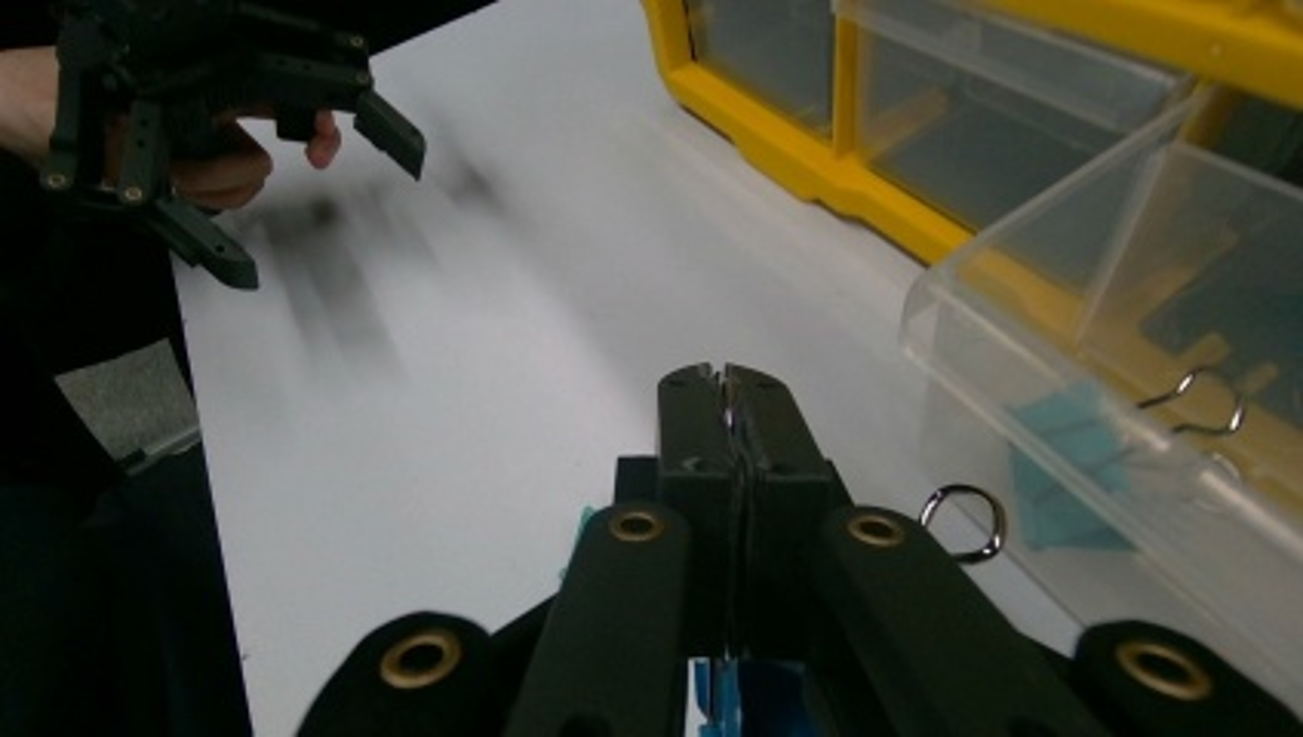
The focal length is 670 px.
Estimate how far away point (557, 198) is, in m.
0.350
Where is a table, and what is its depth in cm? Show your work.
Location: (539, 382)
Endpoints: (203, 437), (825, 215)
Apparent size = √((825 − 203)² + (437 − 215)²) = 660 px
Real size ≈ 29.5 cm
Depth = focal length × real size / apparent size = 670 × 29.5 / 660 = 29.9 cm
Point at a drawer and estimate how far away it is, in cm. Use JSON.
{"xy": [1077, 308], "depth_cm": 19.4}
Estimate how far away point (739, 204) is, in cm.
32.0
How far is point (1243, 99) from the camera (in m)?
0.149
